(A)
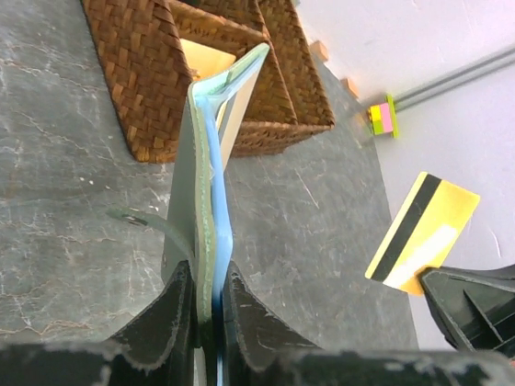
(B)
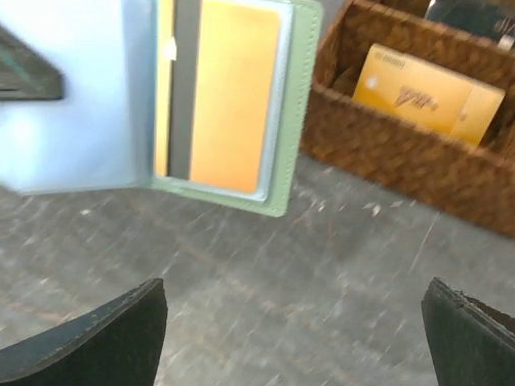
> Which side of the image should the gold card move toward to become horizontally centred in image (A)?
Left
